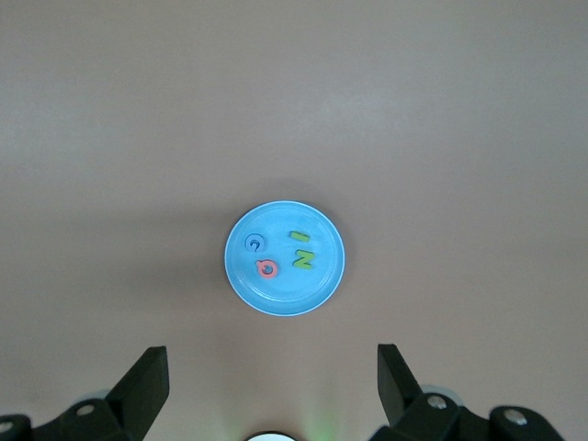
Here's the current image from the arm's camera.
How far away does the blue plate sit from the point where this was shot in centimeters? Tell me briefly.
The blue plate lies at roughly 61.6 cm from the camera.

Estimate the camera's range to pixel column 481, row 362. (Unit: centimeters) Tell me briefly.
The distance from the camera to pixel column 481, row 362 is 65.0 cm.

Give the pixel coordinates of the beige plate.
I don't see a beige plate.

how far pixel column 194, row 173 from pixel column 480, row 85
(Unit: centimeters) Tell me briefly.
As the crow flies, pixel column 194, row 173 to pixel column 480, row 85 is 48.0 cm.

